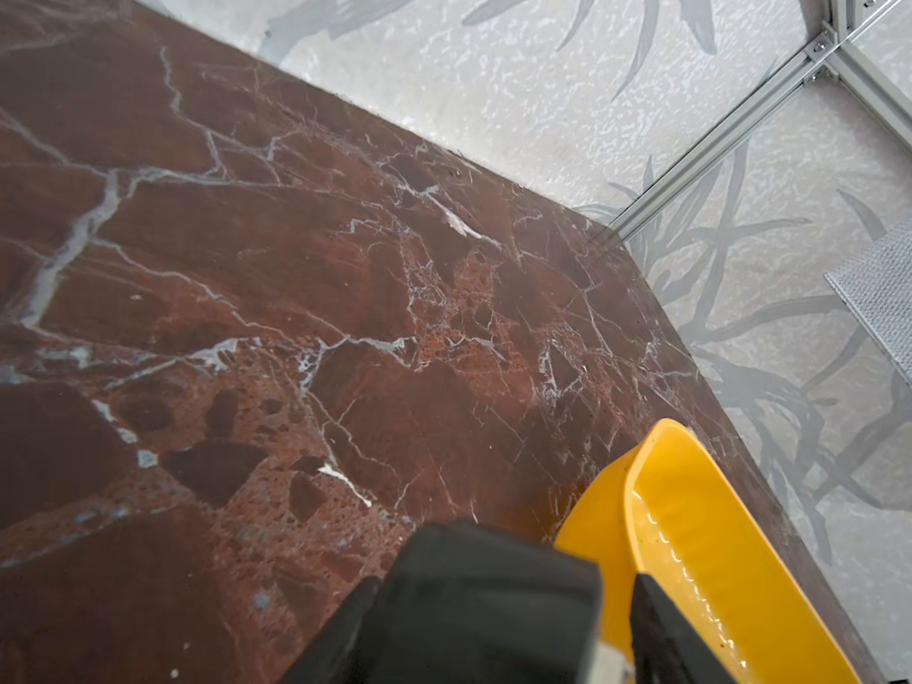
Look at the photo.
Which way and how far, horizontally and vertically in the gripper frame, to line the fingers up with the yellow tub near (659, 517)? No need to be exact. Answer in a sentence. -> Move 120 mm to the right and 173 mm down.
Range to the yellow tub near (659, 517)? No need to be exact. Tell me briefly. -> Close to 339 mm.
